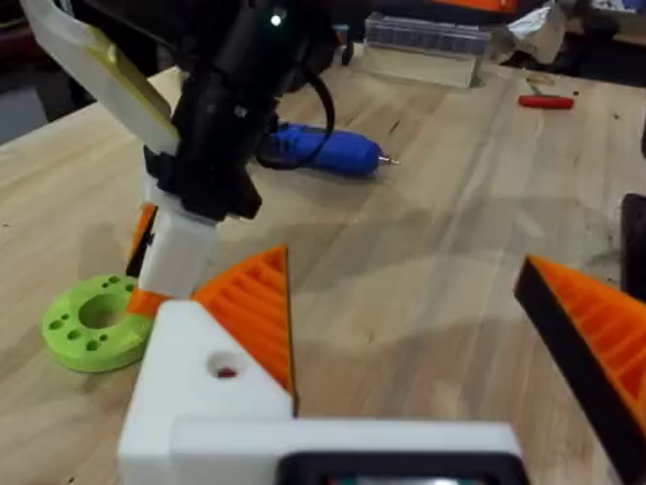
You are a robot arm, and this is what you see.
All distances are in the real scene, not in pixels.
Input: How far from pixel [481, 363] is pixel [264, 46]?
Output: 26.6 cm.
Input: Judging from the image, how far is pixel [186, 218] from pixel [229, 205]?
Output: 2.8 cm.
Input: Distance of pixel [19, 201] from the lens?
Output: 50.5 cm.
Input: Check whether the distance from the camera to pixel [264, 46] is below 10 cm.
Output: No.
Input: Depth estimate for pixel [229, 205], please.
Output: 30.9 cm.
